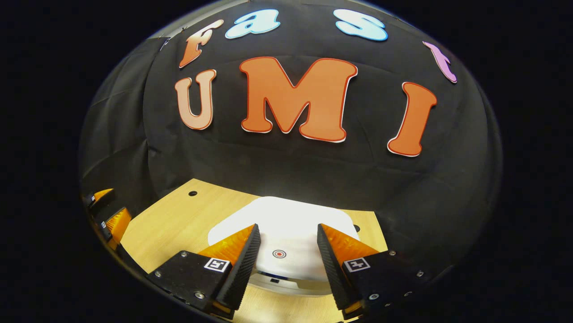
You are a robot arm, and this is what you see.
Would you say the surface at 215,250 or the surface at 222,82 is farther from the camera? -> the surface at 222,82
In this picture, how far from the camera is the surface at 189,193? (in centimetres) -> 63.7 centimetres
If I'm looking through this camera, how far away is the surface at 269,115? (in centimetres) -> 40.6 centimetres
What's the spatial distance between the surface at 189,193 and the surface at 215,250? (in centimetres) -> 73.7 centimetres
